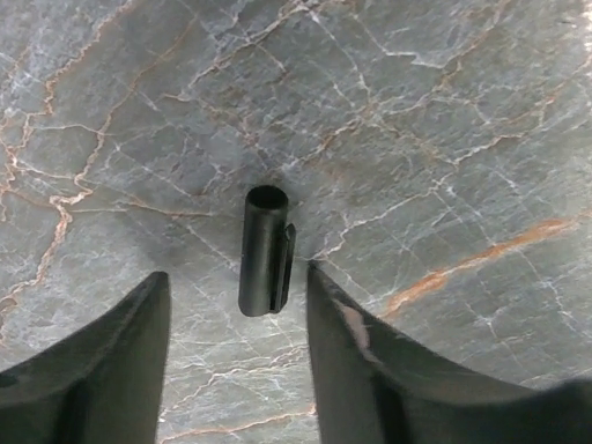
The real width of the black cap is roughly 1.4 centimeters.
